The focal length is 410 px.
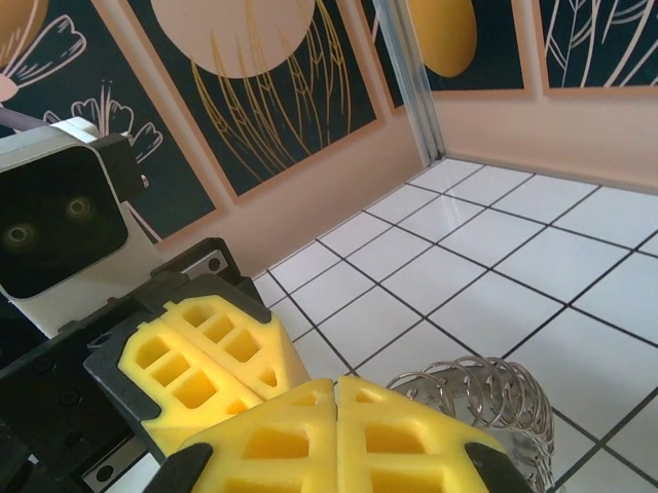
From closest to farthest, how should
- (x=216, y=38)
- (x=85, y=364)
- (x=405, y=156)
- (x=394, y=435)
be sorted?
(x=394, y=435) < (x=85, y=364) < (x=216, y=38) < (x=405, y=156)

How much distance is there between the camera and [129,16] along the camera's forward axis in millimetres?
574

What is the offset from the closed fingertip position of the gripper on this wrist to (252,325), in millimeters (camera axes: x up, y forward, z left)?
(10, 39, 27)

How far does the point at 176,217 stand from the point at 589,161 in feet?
2.09

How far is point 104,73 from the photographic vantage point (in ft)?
1.91

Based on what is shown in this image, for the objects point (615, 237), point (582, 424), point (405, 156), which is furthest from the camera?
point (405, 156)

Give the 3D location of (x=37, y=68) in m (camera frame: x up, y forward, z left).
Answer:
(0.249, 0.547, 0.396)

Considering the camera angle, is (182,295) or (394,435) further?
(182,295)

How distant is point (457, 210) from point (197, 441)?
593mm

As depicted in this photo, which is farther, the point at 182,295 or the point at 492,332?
the point at 492,332

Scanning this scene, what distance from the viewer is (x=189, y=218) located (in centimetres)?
69.4

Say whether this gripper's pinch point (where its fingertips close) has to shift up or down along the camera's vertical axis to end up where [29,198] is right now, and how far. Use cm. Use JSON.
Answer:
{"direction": "up", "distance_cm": 4.9}

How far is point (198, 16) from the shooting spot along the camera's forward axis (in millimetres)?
613

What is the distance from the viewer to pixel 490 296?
441mm

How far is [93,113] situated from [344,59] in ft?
1.39

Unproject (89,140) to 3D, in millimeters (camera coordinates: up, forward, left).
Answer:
(39, 143, 85)

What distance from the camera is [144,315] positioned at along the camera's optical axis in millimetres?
142

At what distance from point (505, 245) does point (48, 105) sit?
2.122 ft

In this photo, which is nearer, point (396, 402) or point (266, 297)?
point (396, 402)

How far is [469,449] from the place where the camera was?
2.39 inches

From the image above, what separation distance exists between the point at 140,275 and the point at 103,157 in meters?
0.06

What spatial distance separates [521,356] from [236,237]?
1.700 ft

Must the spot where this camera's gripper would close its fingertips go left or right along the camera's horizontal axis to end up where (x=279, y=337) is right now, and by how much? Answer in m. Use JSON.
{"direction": "left", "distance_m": 0.018}

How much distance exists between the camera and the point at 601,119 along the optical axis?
0.52m

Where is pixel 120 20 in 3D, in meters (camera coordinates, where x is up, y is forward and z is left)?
(0.328, 0.572, 0.296)

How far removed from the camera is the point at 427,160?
852mm

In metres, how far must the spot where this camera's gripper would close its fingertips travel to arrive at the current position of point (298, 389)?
0.01
